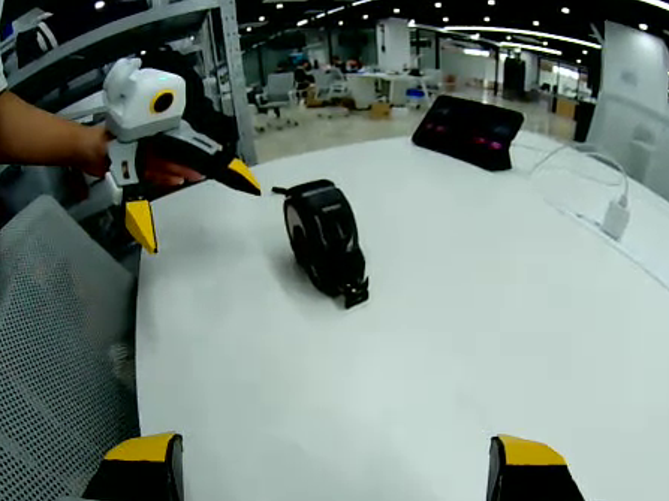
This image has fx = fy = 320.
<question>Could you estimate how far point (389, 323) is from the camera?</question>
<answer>Maybe 24.6 cm.</answer>
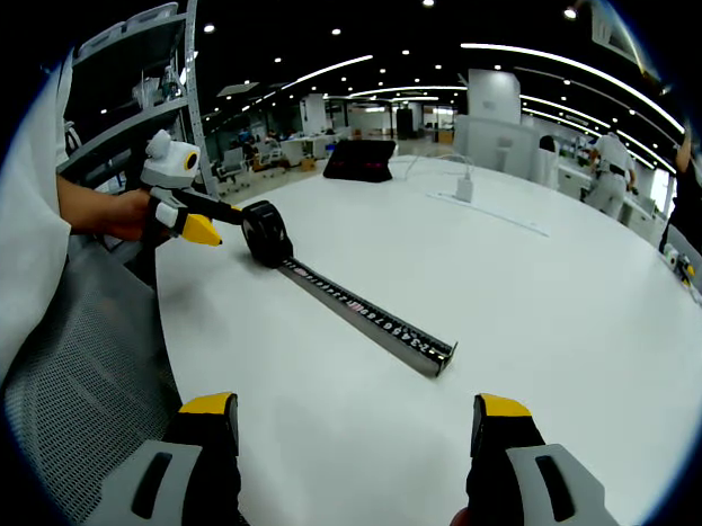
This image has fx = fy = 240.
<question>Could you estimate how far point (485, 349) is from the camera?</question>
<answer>Maybe 17.1 cm.</answer>
